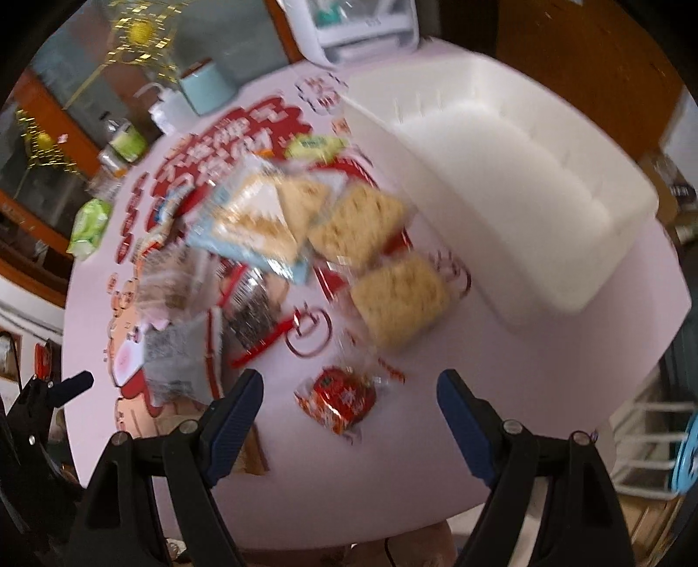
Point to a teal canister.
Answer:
[207,89]

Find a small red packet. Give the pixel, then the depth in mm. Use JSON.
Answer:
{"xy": [340, 399], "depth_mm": 175}

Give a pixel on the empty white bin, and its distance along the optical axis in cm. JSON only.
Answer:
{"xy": [515, 183], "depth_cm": 23.7}

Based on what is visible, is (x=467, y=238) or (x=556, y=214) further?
(x=556, y=214)

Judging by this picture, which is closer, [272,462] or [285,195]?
[272,462]

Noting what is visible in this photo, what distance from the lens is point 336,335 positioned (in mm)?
223

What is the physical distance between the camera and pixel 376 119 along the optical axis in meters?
0.188

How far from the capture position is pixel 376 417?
19.4 centimetres

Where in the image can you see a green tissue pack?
[89,224]

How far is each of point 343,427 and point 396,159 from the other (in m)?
0.222

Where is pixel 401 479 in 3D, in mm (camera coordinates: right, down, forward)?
(41, 141, 173)

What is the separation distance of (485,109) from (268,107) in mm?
381

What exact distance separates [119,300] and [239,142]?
321 mm

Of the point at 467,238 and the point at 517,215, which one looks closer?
the point at 467,238

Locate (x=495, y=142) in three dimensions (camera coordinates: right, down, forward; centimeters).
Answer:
(18.8, -20.3, 26.1)

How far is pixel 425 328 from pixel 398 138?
0.502ft

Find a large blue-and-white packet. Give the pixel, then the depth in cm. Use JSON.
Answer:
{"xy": [258, 227], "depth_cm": 23.4}

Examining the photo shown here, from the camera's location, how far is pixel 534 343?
0.186 metres

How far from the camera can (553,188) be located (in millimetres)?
226

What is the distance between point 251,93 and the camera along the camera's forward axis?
438mm

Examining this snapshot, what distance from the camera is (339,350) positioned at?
21.7cm

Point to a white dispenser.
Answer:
(361,26)

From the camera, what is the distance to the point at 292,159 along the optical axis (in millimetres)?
310
